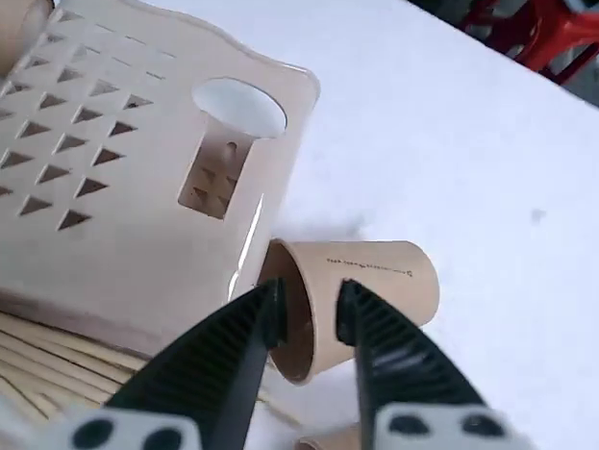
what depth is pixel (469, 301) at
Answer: Approx. 30.4 cm.
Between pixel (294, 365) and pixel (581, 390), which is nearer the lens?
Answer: Pixel (294, 365).
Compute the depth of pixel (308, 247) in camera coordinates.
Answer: Approx. 22.6 cm.
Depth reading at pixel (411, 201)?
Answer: Approx. 32.3 cm.
